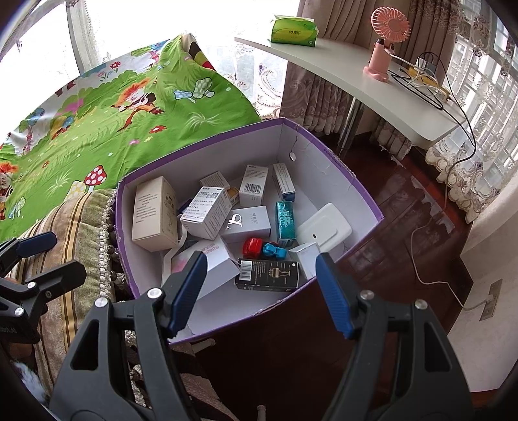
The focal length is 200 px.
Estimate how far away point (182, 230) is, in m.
0.263
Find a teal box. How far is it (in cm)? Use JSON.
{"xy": [285, 218], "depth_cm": 31.0}
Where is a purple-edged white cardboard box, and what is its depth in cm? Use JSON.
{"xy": [353, 181], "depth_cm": 25.8}
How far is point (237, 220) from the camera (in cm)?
30.0
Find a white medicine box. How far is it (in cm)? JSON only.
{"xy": [207, 214], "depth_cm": 24.7}
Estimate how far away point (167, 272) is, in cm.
24.3
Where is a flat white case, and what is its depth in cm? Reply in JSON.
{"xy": [323, 227], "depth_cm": 29.7}
